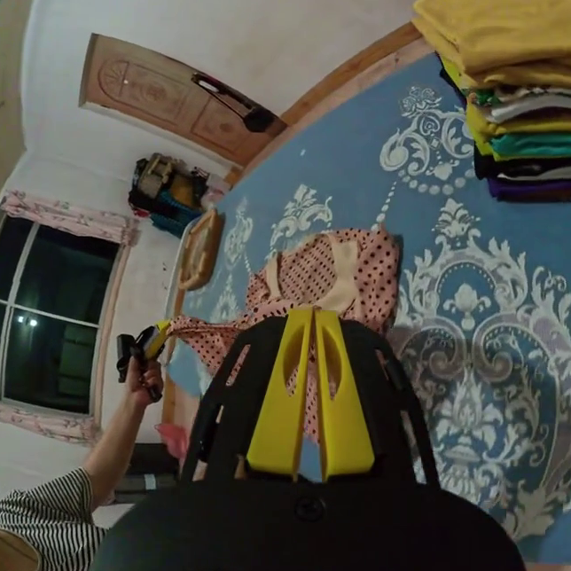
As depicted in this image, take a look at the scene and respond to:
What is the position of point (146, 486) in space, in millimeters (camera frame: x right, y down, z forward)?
(-1982, 2590, 2366)

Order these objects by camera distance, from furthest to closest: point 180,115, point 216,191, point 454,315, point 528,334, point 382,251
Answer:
point 216,191, point 180,115, point 382,251, point 454,315, point 528,334

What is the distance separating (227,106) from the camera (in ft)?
8.124

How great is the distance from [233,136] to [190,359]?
2.842m

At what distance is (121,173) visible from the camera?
3.296 m

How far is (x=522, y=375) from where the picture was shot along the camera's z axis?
21.4 cm

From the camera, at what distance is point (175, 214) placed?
134.56 inches

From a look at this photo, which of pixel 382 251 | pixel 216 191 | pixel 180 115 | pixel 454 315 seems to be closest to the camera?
pixel 454 315

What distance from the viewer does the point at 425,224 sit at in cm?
40.5

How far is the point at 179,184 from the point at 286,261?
3264mm

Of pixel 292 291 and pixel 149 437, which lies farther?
pixel 149 437

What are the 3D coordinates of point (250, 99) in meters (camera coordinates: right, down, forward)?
(-0.406, -1.958, 2.252)

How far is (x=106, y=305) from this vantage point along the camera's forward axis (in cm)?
322.3

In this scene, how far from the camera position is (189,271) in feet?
4.525

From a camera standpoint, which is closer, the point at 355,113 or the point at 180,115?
the point at 355,113

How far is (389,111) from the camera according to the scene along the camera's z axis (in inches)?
21.79

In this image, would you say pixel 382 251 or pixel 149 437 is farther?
pixel 149 437

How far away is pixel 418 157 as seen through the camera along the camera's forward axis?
1.477 ft

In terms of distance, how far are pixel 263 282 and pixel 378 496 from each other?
0.753 meters

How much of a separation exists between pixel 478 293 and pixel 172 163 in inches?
150.89

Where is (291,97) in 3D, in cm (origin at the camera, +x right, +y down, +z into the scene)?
(1.2, -193.8, 220.3)

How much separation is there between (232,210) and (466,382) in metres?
1.234

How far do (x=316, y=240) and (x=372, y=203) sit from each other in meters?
0.175
